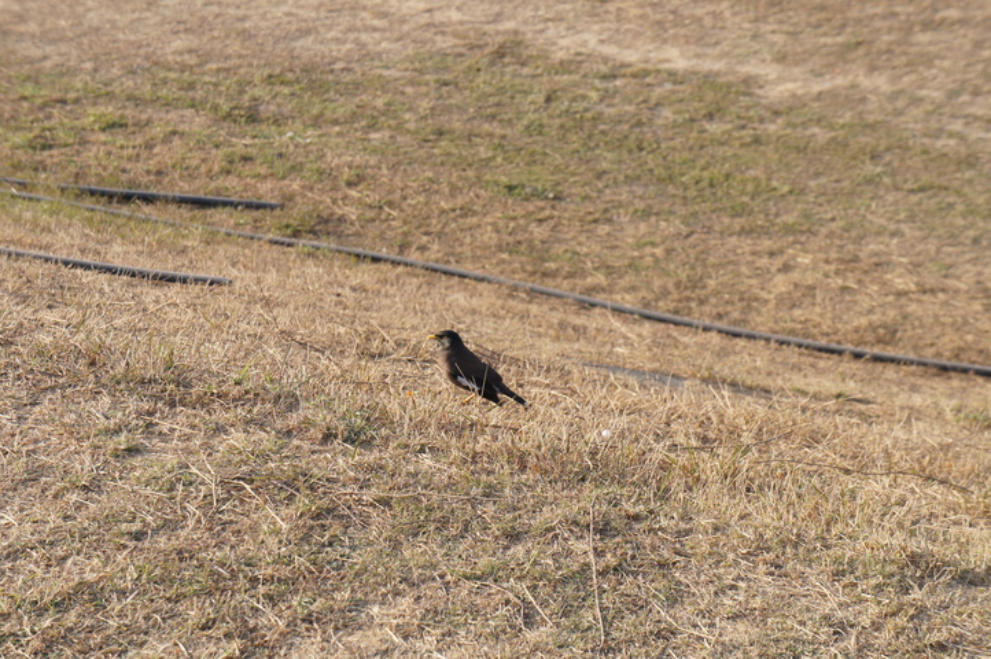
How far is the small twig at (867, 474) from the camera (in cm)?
380.0
